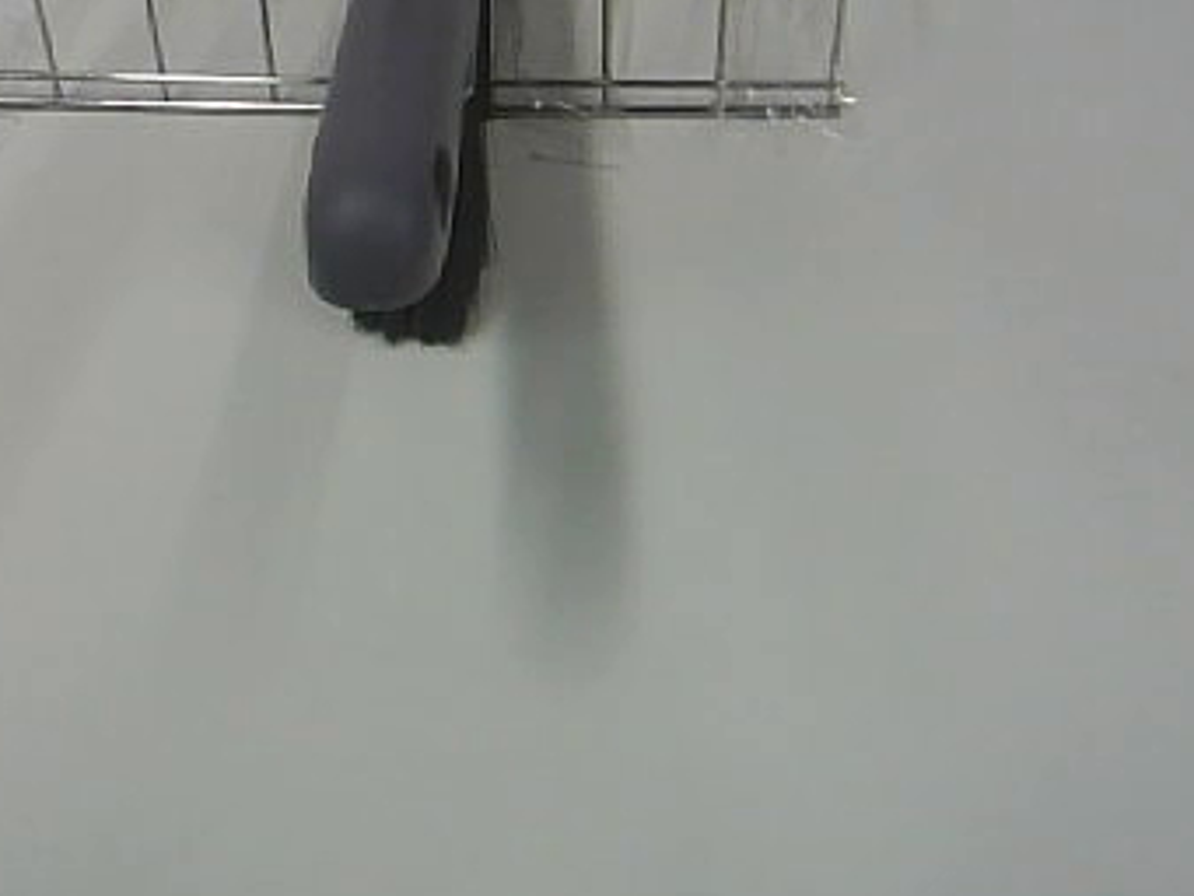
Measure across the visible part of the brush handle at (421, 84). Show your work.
True size: about 2.9 cm
Endpoints: (334, 66), (468, 94)
Apparent size = sqrt((468 - 334)^2 + (94 - 66)^2) = 137 px
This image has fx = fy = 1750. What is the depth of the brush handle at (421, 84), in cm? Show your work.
Depth = focal length * true size / apparent size = 1750 * 2.9 / 137 = 37.0 cm
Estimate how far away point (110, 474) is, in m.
0.480
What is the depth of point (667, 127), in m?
0.569
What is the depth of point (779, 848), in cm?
39.8
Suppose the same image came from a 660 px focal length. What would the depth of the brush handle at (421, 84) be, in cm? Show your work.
Depth = focal length * true size / apparent size = 660 * 2.9 / 137 = 14.0 cm
